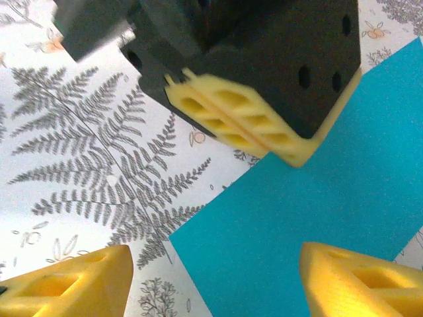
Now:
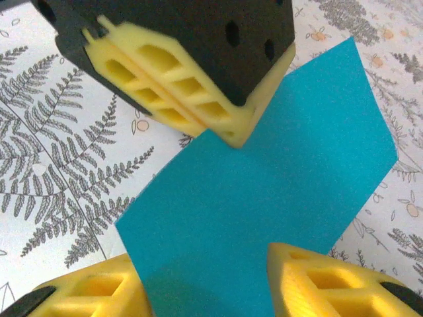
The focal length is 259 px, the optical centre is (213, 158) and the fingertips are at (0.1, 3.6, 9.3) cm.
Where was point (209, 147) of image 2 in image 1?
[270, 167]
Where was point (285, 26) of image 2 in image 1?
[352, 54]
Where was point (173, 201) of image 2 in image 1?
[231, 213]
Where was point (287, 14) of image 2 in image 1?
[354, 43]
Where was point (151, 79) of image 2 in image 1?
[222, 113]
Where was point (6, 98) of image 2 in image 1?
[83, 116]
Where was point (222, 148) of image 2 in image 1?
[282, 168]
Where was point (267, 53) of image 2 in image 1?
[334, 86]
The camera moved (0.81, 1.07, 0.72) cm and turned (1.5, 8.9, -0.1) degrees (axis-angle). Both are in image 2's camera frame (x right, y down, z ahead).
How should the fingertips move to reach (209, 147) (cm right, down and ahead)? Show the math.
In image 1: (270, 167)
Lens distortion: small
Without the rotation = (270, 167) rotated by (-1.5, -8.9, 0.1) degrees = (229, 174)
Shift in y = 174 − 147 = 27 px
Pixels from centre = 174 − 158 = 16 px
Depth = (focal length × move down − pixels from centre × move ahead) / shift = (259 × 1.07 − 16 × 0.72) / 27 = (277.13 − 11.52) / 27 = 265.61 / 27 = 9.8 cm
Right of the camera = (x − centre x) × depth / focal length = (209 − 213) × 9.8 / 259 = -0.2 cm
Down from the camera = (y − centre y) × depth / focal length = (147 − 158) × 9.8 / 259 = -0.4 cm
From the fingertips = (right, down, depth) − fingertips = (-0.2, -0.4, 9.8) − (0.1, 3.6, 9.3) = (-0.3, -4.0, 0.5) cm
If I closed now, would that point be between the fingertips? no
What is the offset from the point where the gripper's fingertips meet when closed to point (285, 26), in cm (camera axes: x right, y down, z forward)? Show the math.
In image 1: (352, 54)
Lens distortion: small
Without the rotation = (352, 54) rotated by (-1.5, -8.9, 0.1) degrees = (303, 69)
Shift in y = 69 − 26 = 43 px
Pixels from centre = 69 − 158 = -89 px
Depth = (focal length × move down − pixels from centre × move ahead) / shift = (259 × 1.07 − (-89) × 0.72) / 43 = (277.13 − (-64.08)) / 43 = 341.21 / 43 = 7.9 cm
Right of the camera = (x − centre x) × depth / focal length = (285 − 213) × 7.9 / 259 = 2.2 cm
Down from the camera = (y − centre y) × depth / focal length = (26 − 158) × 7.9 / 259 = -4.0 cm
From the fingertips = (right, down, depth) − fingertips = (2.2, -4.0, 7.9) − (0.1, 3.6, 9.3) = (2.1, -7.6, -1.4) cm
If I closed now, would that point be between the fingertips? no
